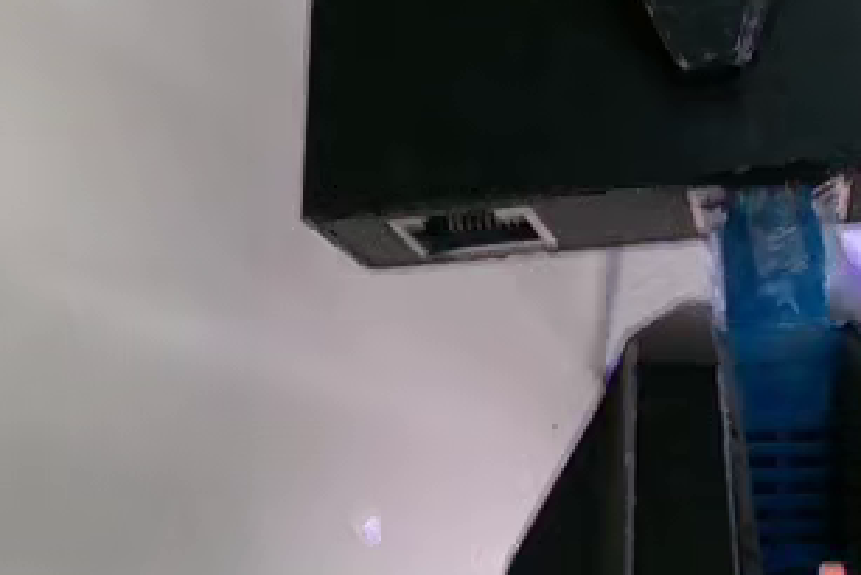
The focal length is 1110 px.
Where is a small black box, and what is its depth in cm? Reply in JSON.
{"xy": [503, 107], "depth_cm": 9.9}
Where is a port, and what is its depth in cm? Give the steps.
Position in the image: (452, 234)
Endpoints: (403, 239), (546, 226)
Size in the image = sqrt((546 - 403)^2 + (239 - 226)^2) = 144 px
Real size ≈ 1.4 cm
Depth = focal length * real size / size in the image = 1110 * 1.4 / 144 = 10.8 cm
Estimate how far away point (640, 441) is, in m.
0.07
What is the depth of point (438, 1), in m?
0.10
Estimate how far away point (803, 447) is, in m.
0.09
